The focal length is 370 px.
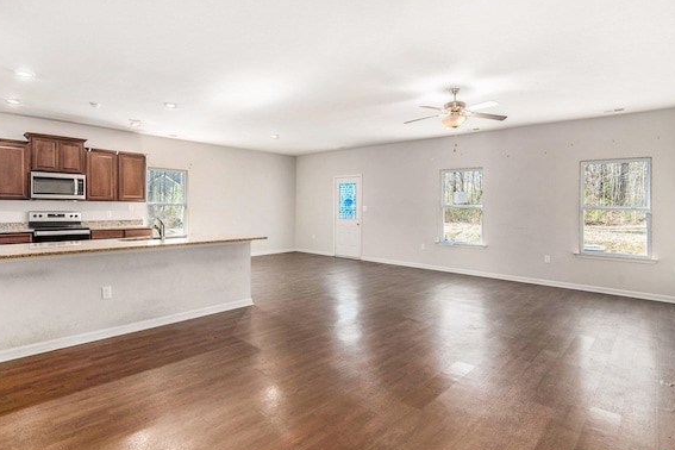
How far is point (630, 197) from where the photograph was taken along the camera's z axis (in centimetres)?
552

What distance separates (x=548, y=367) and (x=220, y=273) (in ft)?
11.5

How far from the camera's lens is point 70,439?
1985 millimetres

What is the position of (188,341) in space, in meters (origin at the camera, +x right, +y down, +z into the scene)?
(-1.42, 1.10, 3.49)

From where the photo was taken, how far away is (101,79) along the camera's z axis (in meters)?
4.05

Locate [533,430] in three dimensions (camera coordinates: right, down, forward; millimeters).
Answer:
(1140, 1194, 2192)

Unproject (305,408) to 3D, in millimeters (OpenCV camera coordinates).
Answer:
(-207, 1166, 2349)

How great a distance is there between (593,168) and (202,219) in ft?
24.1

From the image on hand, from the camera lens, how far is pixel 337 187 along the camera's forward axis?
30.5ft

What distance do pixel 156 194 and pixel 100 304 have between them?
438 centimetres

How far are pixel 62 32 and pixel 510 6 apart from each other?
11.4 ft

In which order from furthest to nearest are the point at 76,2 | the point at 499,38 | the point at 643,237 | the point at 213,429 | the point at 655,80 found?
the point at 643,237 > the point at 655,80 > the point at 499,38 > the point at 76,2 > the point at 213,429

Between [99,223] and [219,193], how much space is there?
258 centimetres

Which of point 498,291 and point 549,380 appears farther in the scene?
point 498,291

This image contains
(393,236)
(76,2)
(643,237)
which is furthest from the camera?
(393,236)

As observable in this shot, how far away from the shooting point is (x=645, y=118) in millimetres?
5333

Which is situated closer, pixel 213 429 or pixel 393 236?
pixel 213 429

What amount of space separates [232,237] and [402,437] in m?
3.10

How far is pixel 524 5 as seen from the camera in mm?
2578

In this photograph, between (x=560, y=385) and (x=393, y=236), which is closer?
(x=560, y=385)

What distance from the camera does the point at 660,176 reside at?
524 cm

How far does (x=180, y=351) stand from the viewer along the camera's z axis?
10.6 feet

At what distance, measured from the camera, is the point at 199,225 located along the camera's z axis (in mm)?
8073
